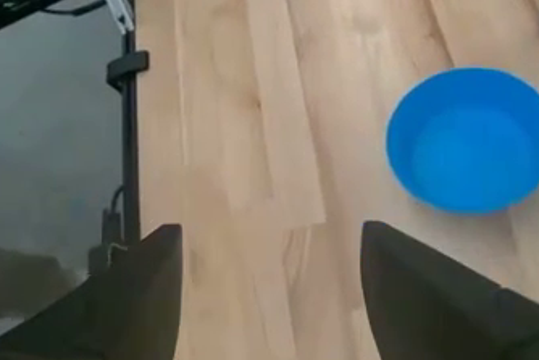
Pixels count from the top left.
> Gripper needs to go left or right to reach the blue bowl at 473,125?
Right
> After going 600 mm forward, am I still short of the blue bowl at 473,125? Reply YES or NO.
NO
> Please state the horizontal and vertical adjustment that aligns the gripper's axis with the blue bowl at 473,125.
197 mm right / 74 mm down
